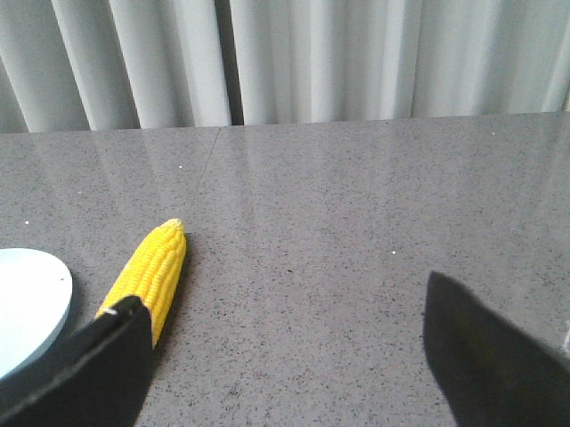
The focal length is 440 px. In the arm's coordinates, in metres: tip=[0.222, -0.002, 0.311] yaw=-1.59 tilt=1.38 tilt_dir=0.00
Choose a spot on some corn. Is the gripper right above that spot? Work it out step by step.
Corn: pixel (150, 271)
Spot straight below the gripper: below the picture
Gap right in the picture ≈ -0.131 m
Gap up in the picture ≈ 0.205 m
Picture right, in the arm's axes = (cos(yaw), sin(yaw)) = (cos(-1.59), sin(-1.59)) = (-0.019, -1.000)
Picture up, in the arm's axes = (-sin(yaw), cos(yaw)) = (1.000, -0.019)
Move = gap right · picture right + gap up · picture up = -0.131 · (-0.019, -1.000) + 0.205 · (1.000, -0.019) = (0.207, 0.127) m
New position = tip + move = (0.222, -0.002) + (0.207, 0.127) = (0.429, 0.125) m
Distance to move = √(0.207² + 0.127²) = 0.243 m
Lined up (within 0.02 m)? 0.243 ≥ 0.02, so no
